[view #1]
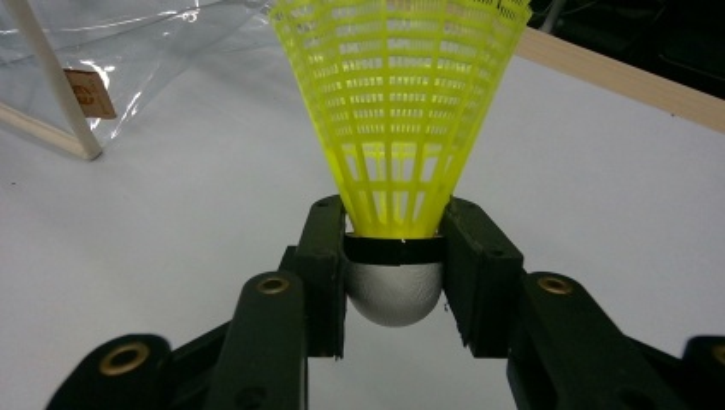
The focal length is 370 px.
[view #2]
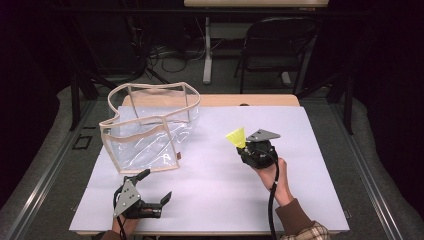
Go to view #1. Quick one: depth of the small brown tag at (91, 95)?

It's roughly 21.7 cm from the lens.

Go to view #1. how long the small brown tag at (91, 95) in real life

3.0 cm or so.

